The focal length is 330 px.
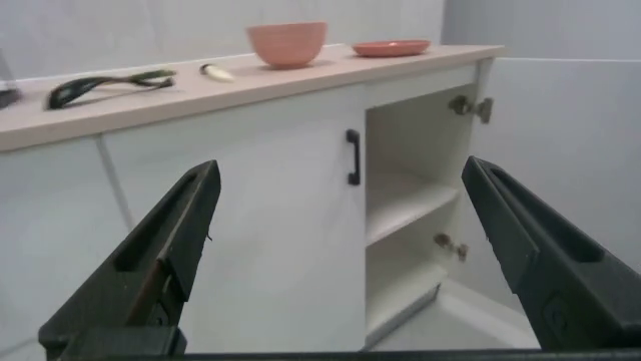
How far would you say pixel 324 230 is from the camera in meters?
0.603

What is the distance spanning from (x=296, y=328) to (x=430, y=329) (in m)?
0.525

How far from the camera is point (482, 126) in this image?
78.6cm

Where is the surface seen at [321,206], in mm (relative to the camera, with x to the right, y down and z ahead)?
(3, 38, 578)

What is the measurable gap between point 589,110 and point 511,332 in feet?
2.059

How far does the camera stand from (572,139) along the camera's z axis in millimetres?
668

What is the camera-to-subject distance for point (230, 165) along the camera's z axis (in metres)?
0.450

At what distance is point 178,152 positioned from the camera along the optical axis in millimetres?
402

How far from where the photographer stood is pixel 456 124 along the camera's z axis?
2.738ft

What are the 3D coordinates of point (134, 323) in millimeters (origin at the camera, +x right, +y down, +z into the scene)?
(-39, 29, 68)

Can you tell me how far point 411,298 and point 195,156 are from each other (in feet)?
2.524

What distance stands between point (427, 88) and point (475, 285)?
2.057 ft

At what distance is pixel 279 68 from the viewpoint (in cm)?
58.9

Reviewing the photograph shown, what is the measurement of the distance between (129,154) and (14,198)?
0.112 meters

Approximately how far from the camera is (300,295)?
2.047ft

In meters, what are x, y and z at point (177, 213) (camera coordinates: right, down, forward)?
(-0.041, 0.008, 0.095)

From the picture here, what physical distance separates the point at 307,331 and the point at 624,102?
0.751 metres

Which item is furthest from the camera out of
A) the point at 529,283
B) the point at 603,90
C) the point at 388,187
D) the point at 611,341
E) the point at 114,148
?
the point at 388,187

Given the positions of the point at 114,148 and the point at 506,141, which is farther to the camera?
the point at 506,141

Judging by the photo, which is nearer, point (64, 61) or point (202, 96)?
point (202, 96)

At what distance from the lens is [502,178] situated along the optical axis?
0.106 meters

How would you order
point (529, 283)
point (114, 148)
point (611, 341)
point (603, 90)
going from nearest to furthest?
1. point (611, 341)
2. point (529, 283)
3. point (114, 148)
4. point (603, 90)

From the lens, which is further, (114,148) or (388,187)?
(388,187)
